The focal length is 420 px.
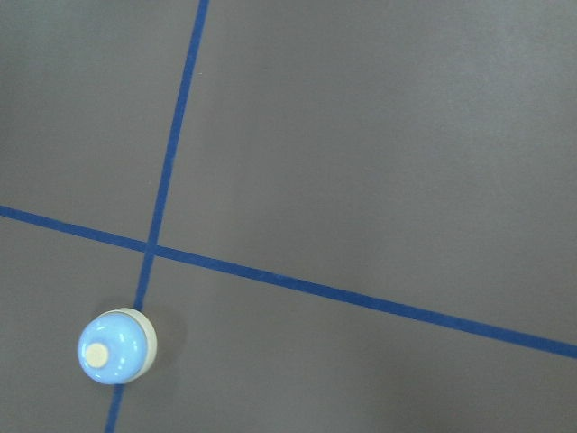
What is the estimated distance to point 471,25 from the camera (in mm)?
356

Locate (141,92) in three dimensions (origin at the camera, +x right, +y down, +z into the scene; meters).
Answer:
(-0.144, -0.120, 0.408)

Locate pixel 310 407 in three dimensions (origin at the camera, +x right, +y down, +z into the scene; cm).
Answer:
(1.9, 16.4, 35.3)

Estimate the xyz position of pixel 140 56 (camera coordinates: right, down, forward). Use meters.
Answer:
(-0.147, -0.157, 0.412)

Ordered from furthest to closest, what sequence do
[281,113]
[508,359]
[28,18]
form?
[28,18], [281,113], [508,359]

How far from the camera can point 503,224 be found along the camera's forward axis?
337 millimetres

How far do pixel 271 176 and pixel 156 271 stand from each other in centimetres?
14.0

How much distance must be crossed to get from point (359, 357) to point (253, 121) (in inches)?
8.97

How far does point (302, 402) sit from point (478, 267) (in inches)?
7.30

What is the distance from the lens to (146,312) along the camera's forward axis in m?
0.387

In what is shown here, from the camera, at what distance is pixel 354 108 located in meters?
0.369

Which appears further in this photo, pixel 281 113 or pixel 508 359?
pixel 281 113

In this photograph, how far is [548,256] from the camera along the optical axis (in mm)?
329

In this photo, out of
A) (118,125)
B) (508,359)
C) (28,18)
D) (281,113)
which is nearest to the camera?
(508,359)

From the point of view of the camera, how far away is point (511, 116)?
1.126 feet

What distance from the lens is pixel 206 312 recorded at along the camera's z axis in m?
0.375

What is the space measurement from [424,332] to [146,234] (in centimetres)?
26.3

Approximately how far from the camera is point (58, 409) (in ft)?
1.310

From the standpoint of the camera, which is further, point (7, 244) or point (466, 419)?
point (7, 244)

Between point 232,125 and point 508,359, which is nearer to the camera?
point 508,359

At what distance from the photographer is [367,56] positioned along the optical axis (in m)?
0.371

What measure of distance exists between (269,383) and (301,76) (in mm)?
275

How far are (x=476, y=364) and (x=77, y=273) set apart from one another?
1.210 ft
